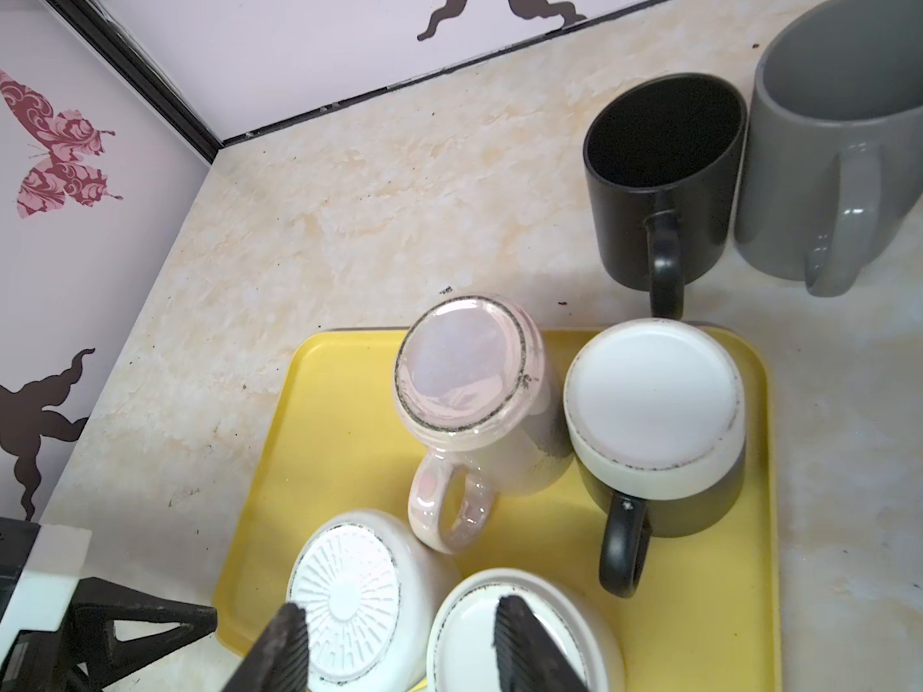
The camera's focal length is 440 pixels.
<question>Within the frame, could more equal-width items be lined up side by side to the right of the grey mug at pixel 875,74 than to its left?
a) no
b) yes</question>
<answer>a</answer>
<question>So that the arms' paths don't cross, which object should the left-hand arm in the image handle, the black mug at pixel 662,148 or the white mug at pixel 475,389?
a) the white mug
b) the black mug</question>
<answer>a</answer>
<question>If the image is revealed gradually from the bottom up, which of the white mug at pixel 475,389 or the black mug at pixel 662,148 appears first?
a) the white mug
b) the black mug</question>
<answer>a</answer>
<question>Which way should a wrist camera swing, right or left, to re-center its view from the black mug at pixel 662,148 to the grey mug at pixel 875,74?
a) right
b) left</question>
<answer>a</answer>
